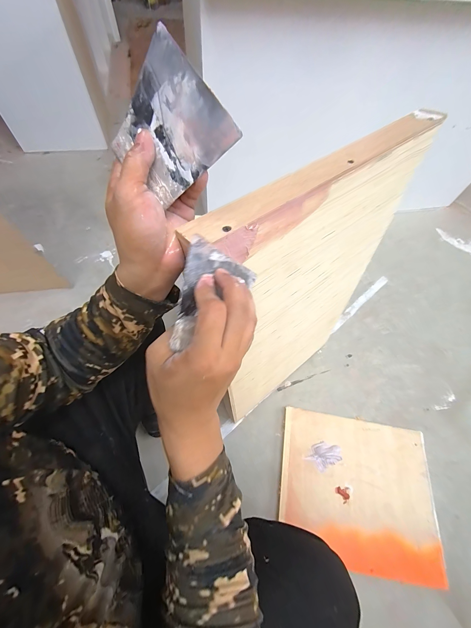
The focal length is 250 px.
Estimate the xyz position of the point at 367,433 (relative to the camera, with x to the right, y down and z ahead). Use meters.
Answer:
(0.423, 0.384, 0.792)

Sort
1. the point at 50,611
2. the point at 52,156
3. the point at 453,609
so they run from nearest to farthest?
the point at 50,611, the point at 453,609, the point at 52,156

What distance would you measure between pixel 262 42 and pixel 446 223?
4.086 feet

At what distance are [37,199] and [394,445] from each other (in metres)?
1.840

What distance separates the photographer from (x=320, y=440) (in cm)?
78.1

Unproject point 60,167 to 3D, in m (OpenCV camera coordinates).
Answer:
(-0.928, -0.776, 1.308)

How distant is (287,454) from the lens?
76.2cm

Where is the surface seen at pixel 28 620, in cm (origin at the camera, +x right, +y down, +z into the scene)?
(-14.6, 21.6, 17.4)

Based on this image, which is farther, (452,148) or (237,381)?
(452,148)

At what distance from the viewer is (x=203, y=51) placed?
2.317 ft

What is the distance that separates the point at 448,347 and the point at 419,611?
0.806 m

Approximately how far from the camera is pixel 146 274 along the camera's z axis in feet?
0.792

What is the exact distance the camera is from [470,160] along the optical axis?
4.007ft

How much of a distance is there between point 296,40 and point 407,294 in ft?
3.239

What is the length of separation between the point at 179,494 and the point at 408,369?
0.995 metres

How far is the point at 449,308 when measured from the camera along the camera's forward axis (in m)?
1.054

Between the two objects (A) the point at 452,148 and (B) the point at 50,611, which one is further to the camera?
(A) the point at 452,148

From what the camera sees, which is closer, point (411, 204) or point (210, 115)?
point (210, 115)

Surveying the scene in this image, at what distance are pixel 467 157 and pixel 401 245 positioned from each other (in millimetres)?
560

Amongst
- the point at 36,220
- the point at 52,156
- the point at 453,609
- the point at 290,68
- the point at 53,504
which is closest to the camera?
the point at 53,504

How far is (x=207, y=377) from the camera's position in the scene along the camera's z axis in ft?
0.658

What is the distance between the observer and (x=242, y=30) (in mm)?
687

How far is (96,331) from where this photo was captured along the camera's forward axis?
29.4 cm
